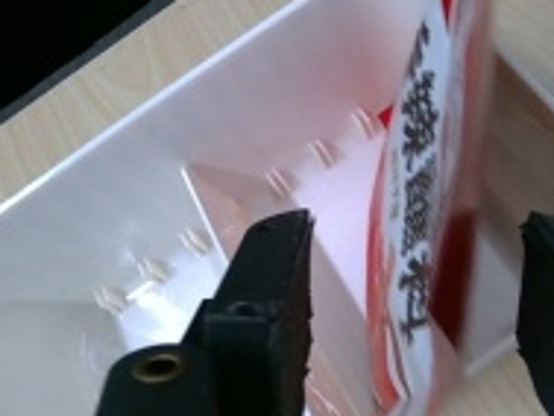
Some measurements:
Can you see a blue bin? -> no
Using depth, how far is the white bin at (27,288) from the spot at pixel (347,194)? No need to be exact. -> 0.15m
